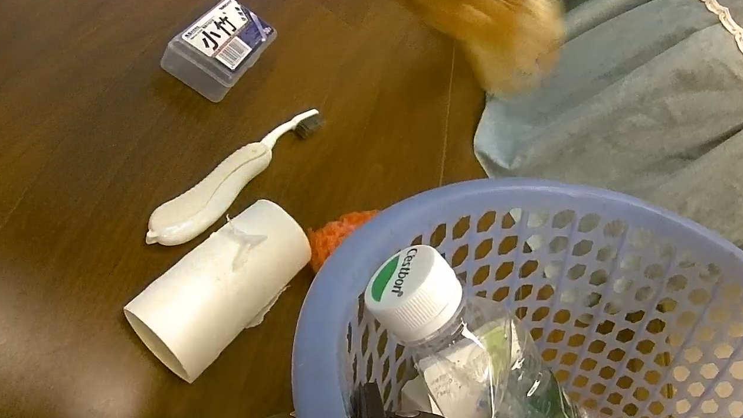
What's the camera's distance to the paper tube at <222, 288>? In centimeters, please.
The paper tube at <222, 288> sits about 19.4 centimeters away.
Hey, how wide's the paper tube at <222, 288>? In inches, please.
1.9 inches
